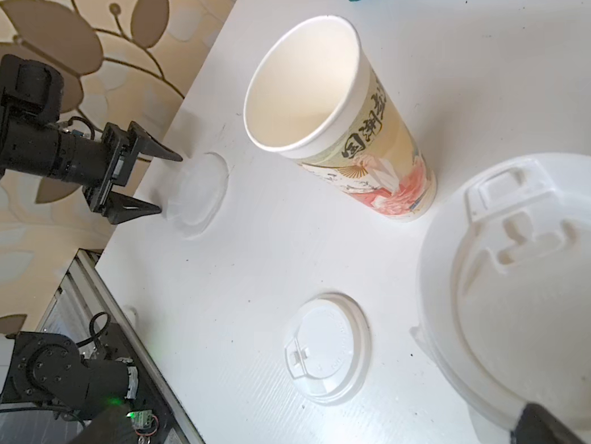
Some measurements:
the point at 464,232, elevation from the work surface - 7.2 in.
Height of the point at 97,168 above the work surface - 4.5 in.
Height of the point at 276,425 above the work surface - 0.0 in.
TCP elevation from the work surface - 8.9 in.
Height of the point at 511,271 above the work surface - 7.0 in.
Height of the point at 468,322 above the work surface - 7.0 in.
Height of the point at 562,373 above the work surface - 6.9 in.
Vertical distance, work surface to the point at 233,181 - 0.0 in.
